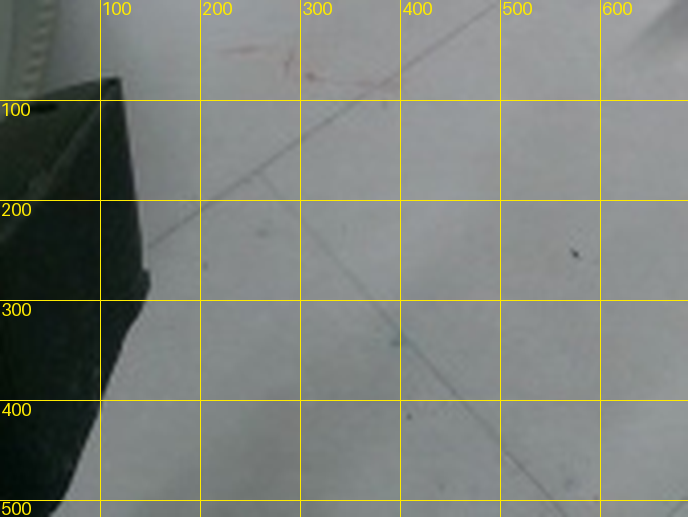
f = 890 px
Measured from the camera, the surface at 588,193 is 16.4 centimeters away.
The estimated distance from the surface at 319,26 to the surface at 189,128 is 3.5 centimeters.
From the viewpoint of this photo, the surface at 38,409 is 8.2 centimeters away.
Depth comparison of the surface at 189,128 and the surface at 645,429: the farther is the surface at 189,128.
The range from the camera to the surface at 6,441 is 8.0 centimeters.
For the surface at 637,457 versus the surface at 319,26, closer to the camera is the surface at 637,457.
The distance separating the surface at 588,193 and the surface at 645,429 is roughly 4.5 centimeters.
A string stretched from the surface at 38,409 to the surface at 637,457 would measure 9.9 centimeters.
